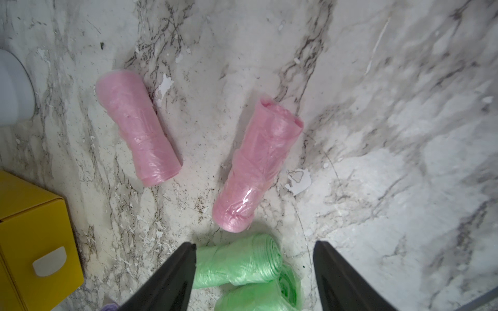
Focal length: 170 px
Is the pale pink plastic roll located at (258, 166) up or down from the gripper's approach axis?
For pointing at the pale pink plastic roll located at (258, 166), the required vertical shift in gripper coordinates is up.

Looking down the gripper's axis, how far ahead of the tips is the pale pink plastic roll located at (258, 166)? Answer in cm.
About 4.5 cm, forward only.

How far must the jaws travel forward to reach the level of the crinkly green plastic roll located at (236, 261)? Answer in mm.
42 mm.

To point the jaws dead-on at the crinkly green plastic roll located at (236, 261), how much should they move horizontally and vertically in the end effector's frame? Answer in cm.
The gripper should go 1.4 cm left and 6.9 cm down.

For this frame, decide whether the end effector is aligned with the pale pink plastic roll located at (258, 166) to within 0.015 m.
Nope

